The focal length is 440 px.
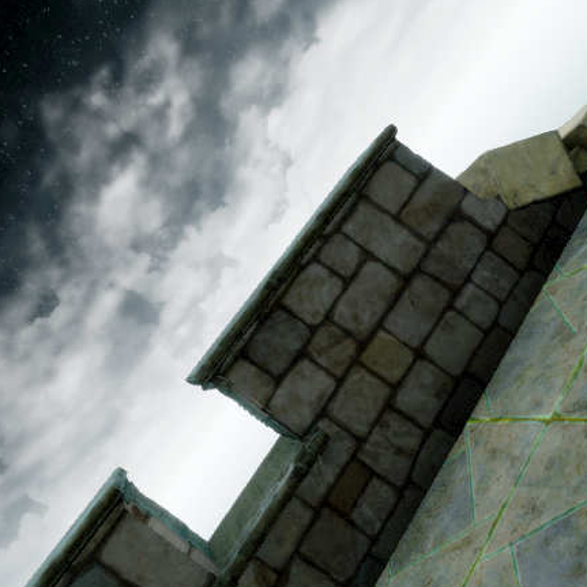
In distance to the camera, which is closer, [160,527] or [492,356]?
[160,527]

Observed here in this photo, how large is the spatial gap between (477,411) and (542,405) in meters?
0.59

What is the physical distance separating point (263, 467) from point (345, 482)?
0.67m

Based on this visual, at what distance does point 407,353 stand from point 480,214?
1252mm

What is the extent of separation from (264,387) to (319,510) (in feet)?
2.69

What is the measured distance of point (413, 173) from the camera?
3.45 metres

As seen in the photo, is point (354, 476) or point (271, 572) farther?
point (354, 476)

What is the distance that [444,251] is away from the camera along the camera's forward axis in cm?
329

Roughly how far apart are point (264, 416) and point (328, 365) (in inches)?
21.4

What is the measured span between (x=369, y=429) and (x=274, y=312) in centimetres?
98

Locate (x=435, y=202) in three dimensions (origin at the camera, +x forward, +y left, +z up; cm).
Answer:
(341, -104, 66)

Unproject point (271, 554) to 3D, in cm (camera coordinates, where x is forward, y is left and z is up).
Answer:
(241, 13, -155)

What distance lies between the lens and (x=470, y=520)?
84.7 inches

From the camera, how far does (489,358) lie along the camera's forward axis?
3.08 meters

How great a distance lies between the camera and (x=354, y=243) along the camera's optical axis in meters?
3.18

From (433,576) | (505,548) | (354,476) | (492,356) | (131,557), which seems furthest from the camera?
(492,356)

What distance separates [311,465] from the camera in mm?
2599

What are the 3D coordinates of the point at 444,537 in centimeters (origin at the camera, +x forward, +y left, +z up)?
(223, -80, -130)

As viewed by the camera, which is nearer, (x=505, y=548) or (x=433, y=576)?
(x=505, y=548)

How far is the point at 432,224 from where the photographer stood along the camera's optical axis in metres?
3.35

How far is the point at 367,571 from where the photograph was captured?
2477 millimetres

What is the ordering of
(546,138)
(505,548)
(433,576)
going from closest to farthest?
(505,548)
(433,576)
(546,138)

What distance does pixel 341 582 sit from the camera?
2.43 meters
